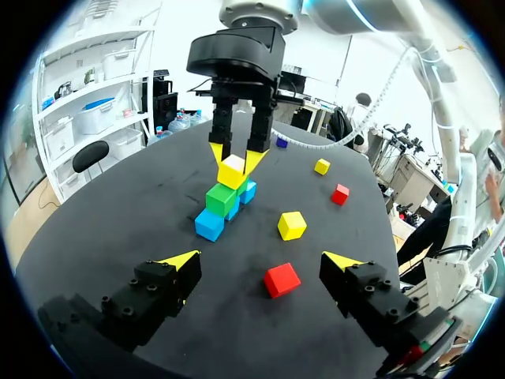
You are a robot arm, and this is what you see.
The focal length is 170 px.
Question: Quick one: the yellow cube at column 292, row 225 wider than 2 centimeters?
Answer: Yes

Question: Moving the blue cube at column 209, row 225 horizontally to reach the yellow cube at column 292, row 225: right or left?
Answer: right

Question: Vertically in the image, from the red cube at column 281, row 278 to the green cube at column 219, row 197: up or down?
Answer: up

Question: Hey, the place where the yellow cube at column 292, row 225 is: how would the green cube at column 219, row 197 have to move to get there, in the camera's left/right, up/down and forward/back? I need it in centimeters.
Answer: right: 9.7, then down: 4.0, then forward: 2.6

